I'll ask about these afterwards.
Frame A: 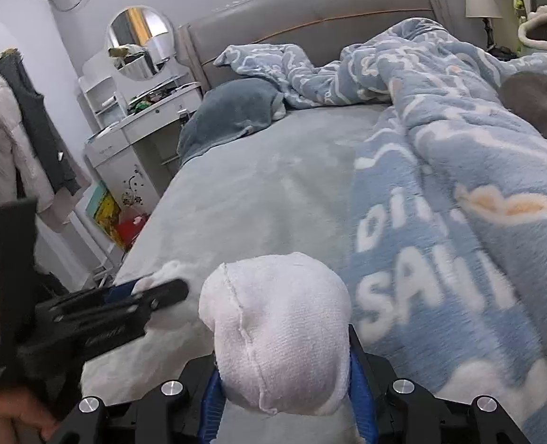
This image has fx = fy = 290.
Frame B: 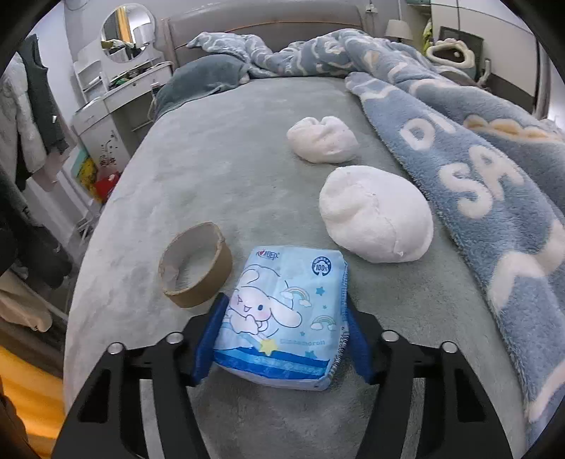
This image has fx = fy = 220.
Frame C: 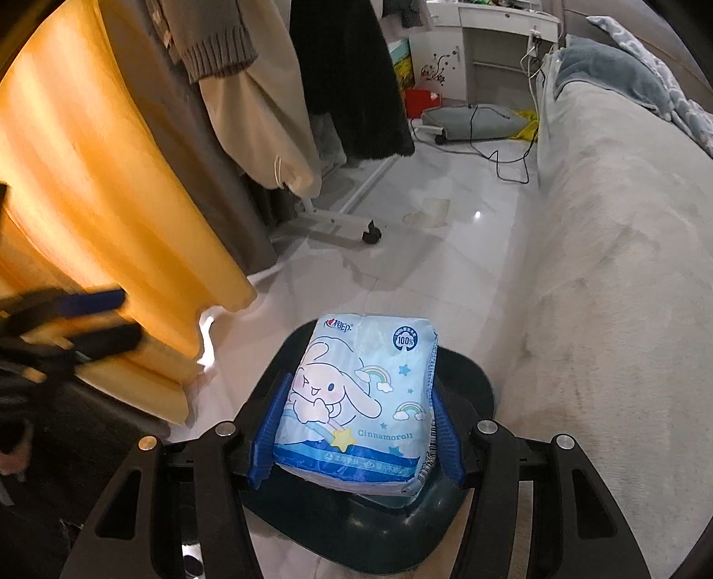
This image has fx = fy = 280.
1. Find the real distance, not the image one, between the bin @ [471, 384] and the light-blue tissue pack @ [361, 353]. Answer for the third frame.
About 16.5 cm, straight-line.
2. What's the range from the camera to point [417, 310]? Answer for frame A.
The depth is 13.9 cm.
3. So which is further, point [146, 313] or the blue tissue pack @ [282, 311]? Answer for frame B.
The more distant is point [146, 313].
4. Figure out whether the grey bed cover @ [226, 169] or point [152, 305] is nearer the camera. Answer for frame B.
It's point [152, 305].
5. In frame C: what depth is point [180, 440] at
51.8 cm, roughly.
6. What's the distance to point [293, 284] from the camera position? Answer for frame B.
Somewhere near 10.5 cm.
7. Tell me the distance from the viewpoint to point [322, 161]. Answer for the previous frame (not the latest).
Estimated at 18.5 cm.
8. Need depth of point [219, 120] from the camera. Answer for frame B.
35.0 cm from the camera.
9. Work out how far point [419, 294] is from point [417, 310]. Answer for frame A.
Straight line: 1.0 cm.
